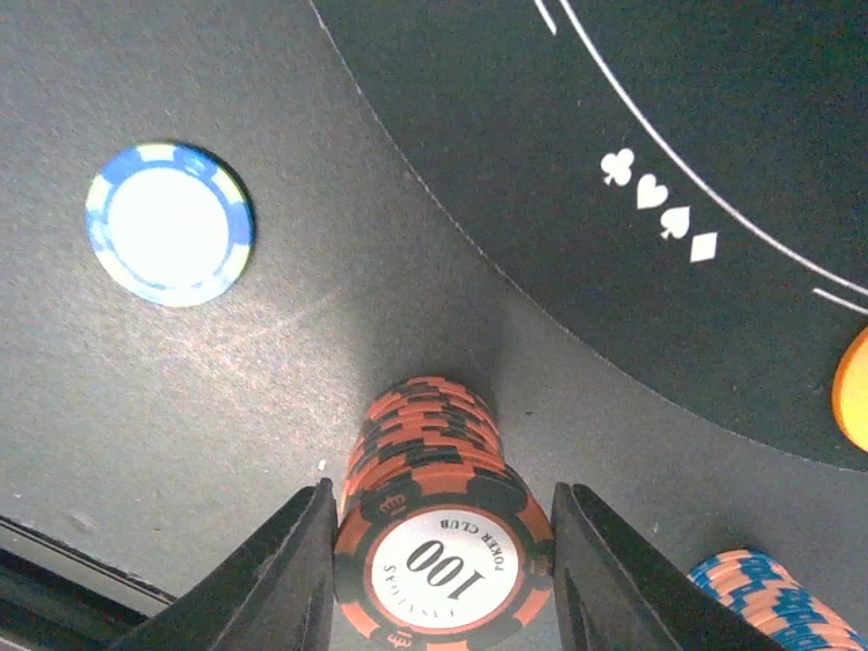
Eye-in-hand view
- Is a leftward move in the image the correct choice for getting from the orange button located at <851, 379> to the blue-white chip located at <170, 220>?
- yes
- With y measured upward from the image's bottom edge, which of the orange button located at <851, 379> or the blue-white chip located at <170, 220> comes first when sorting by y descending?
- the blue-white chip
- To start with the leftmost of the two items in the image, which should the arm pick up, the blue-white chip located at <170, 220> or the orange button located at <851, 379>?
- the blue-white chip
